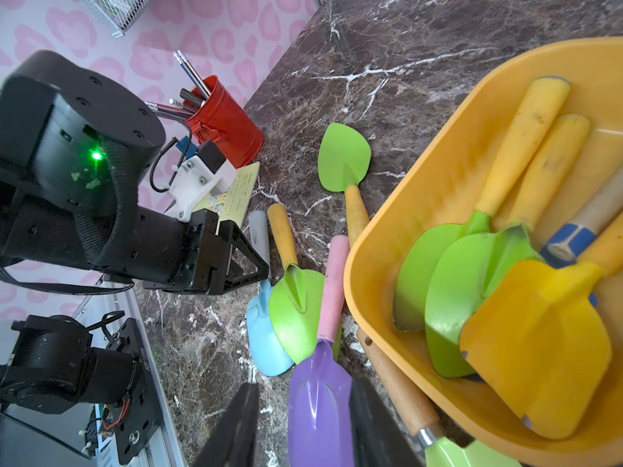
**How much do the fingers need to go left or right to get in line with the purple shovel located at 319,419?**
Right 1.6 centimeters

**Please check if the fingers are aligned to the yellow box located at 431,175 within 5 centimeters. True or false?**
False

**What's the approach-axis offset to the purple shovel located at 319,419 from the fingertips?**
7.5 centimeters

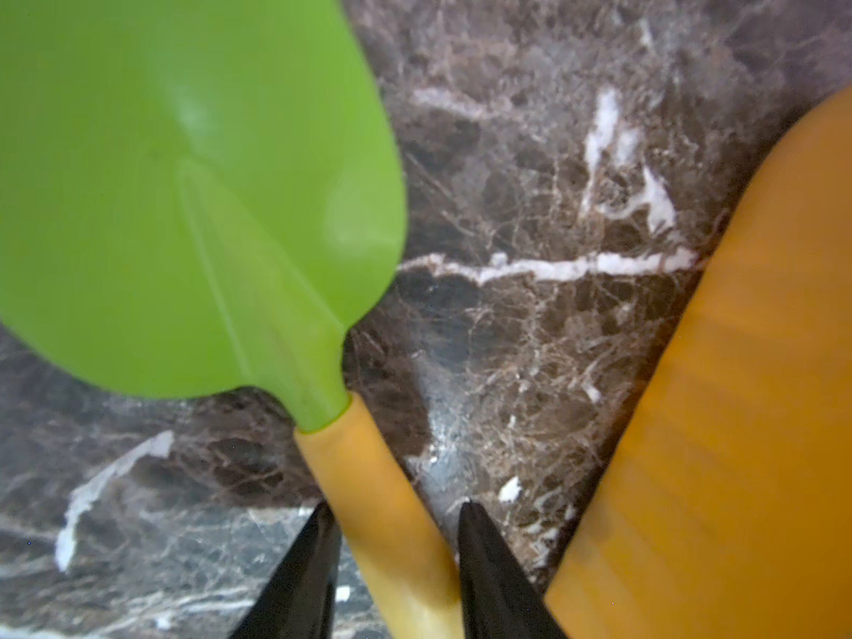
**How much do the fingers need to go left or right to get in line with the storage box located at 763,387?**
Right 8.8 centimeters

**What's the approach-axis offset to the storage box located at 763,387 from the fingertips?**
0.7 centimeters

